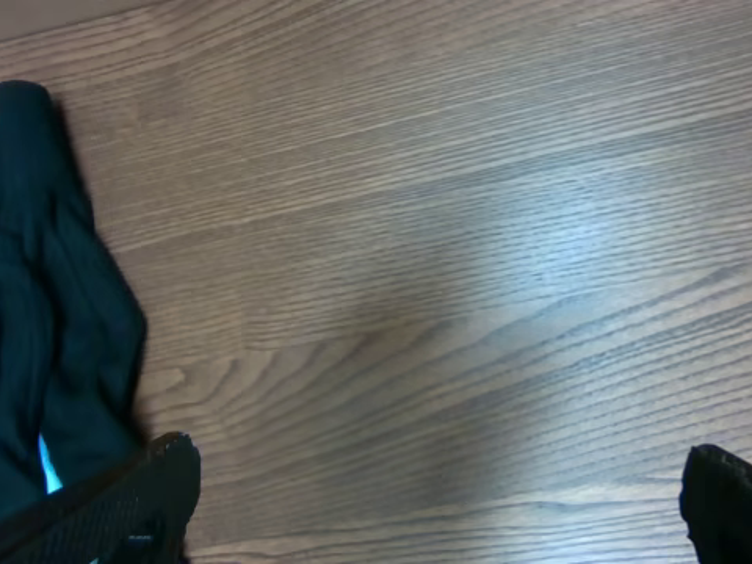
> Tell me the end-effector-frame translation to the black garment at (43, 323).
0.250 m to the left; 0.089 m down; 0.200 m forward
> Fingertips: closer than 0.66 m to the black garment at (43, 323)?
yes
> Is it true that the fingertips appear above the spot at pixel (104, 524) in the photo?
yes
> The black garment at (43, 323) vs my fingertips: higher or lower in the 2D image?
higher
